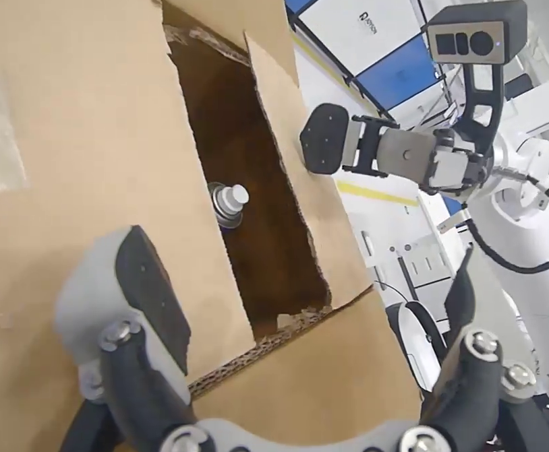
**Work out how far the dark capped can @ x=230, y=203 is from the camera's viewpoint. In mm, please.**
291 mm

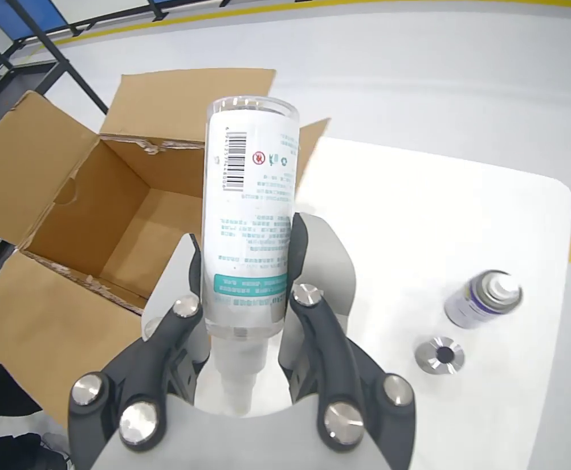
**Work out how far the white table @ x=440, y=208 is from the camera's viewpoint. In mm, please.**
433 mm

